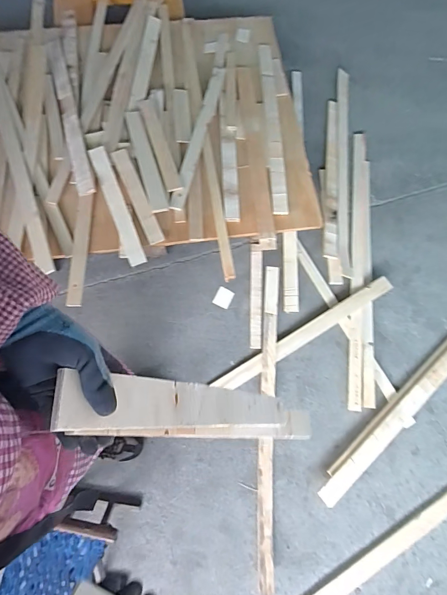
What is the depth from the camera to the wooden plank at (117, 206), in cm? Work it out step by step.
Edge pixels: (96, 147), (137, 265)
Actual size parallel to the image plane ≈ 39.8 cm
Size in the image = √((137 - 96)² + (265 - 147)²) = 125 px
Focal length ≈ 350 px
Distance = focal length · actual size / size in the image = 350 · 39.8 / 125 = 111.4 cm
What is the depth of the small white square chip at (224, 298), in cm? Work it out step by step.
Edge pixels: (228, 289), (219, 307)
Actual size parallel to the image plane ≈ 7.3 cm
Size in the image = √((228 - 219)² + (307 - 289)²) = 20 px
Distance = focal length · actual size / size in the image = 350 · 7.3 / 20 = 127.8 cm
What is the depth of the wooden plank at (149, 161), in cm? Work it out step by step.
Edge pixels: (129, 110), (163, 212)
Actual size parallel to the image plane ≈ 35.8 cm
Size in the image = √((163 - 129)² + (212 - 110)²) = 108 px
Distance = focal length · actual size / size in the image = 350 · 35.8 / 108 = 116.0 cm
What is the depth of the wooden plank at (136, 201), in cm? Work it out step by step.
Edge pixels: (117, 150), (158, 244)
Actual size parallel to the image plane ≈ 33.3 cm
Size in the image = √((158 - 117)² + (244 - 150)²) = 103 px
Distance = focal length · actual size / size in the image = 350 · 33.3 / 103 = 113.2 cm
